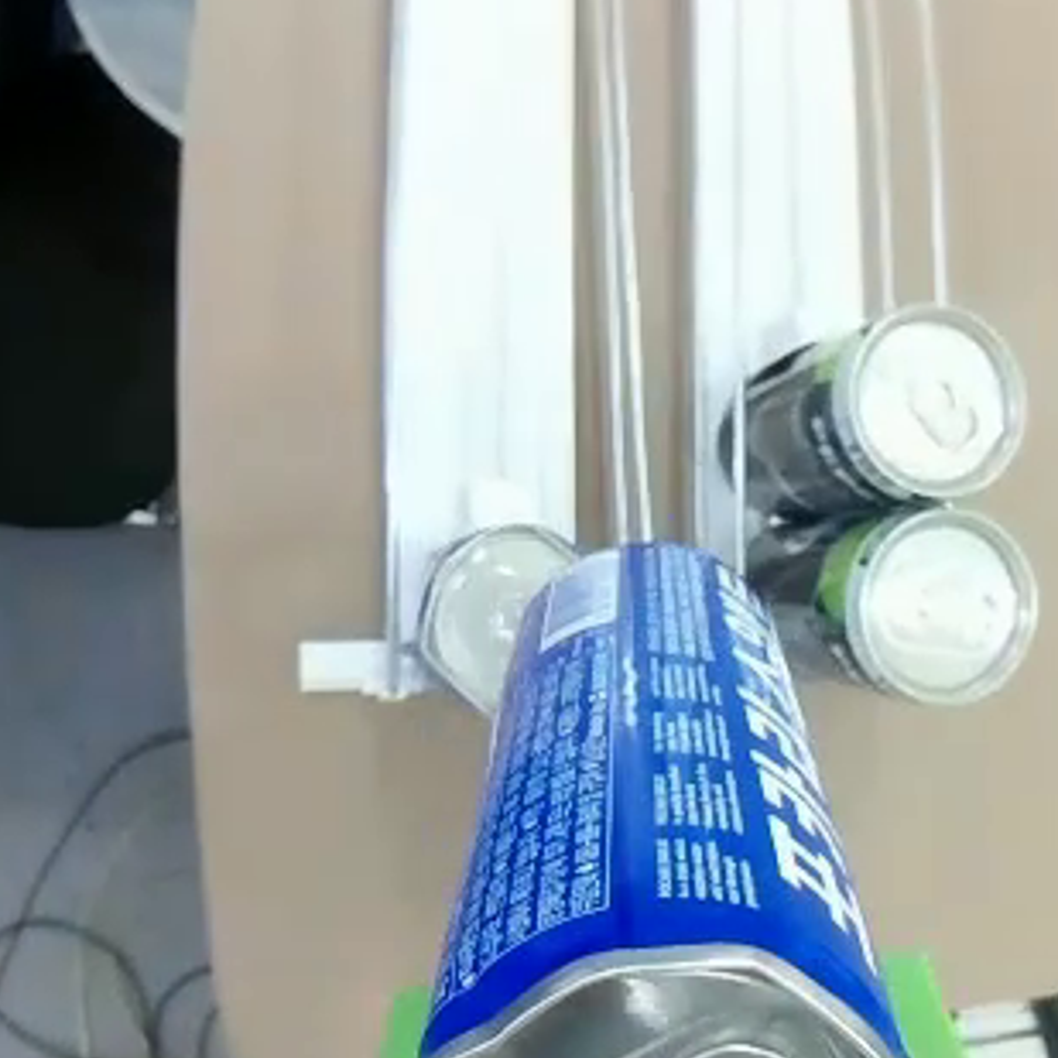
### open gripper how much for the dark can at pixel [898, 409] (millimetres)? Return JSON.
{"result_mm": 48}

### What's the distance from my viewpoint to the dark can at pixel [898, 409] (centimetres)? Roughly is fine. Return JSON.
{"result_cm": 33}

